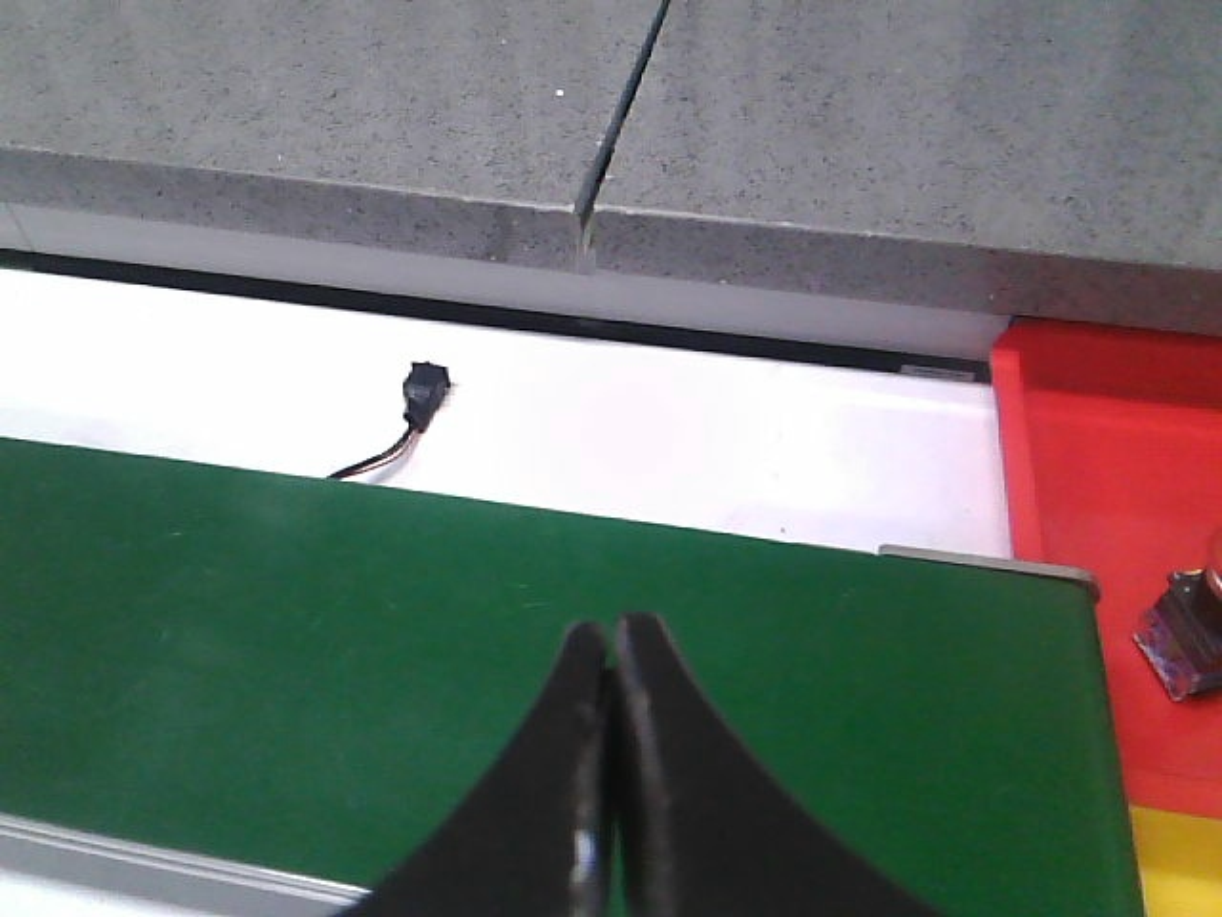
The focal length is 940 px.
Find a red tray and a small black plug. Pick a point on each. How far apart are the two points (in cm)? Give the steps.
Red tray: at (1110, 409), depth ≈ 49.5 cm
Small black plug: at (426, 386), depth ≈ 50.6 cm
Offset across the image ≈ 36.0 cm
Depth offset = 50.6 − 49.5 = 1.1 cm
Total distance = √(offset across the image² + depth offset²) = √(36.0² + 1.1²) = 36.0 cm
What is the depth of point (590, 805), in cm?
7.5
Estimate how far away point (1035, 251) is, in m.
0.439
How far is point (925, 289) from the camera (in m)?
0.464
